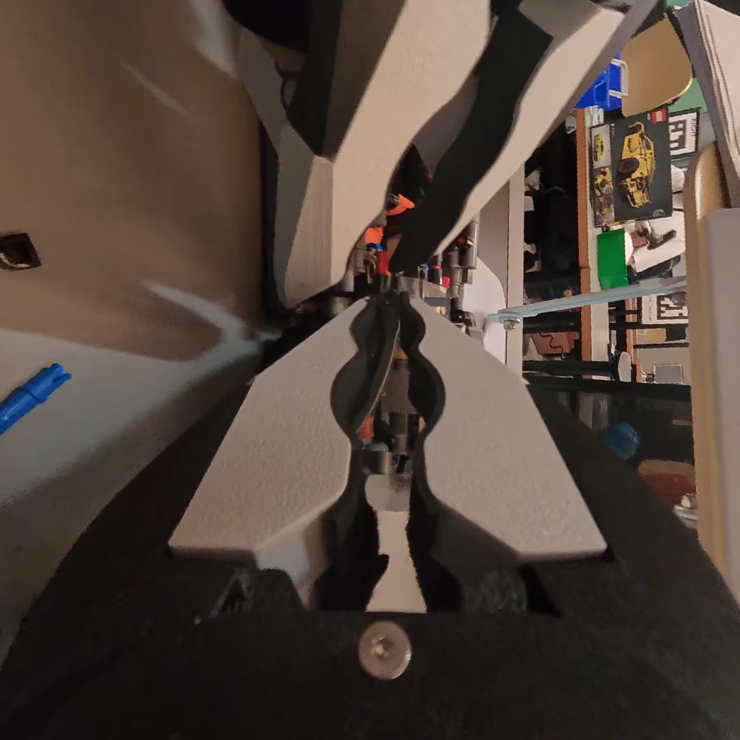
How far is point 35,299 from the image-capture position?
0.362 ft

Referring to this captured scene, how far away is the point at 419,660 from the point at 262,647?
0.017 meters

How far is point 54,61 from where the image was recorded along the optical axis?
111 mm

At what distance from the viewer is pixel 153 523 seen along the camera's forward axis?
70 millimetres

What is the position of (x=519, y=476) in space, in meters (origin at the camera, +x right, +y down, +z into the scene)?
(0.025, 0.017, 0.075)

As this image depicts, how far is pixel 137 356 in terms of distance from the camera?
132 mm

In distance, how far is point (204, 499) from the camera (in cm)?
7.3

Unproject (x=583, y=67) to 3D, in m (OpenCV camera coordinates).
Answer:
(0.057, -0.081, 0.110)

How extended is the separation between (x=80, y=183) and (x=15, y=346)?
0.148 ft

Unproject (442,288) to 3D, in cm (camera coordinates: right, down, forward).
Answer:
(3.4, -3.9, 20.5)

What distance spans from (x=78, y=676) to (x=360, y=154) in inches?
3.61

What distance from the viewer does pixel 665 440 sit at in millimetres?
992

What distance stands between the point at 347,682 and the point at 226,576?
0.022 m

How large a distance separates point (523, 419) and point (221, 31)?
0.167m

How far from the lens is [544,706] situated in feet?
0.153

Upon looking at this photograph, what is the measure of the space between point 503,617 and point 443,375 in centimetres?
5.2

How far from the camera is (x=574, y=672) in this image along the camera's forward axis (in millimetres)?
49

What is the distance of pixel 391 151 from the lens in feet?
0.307
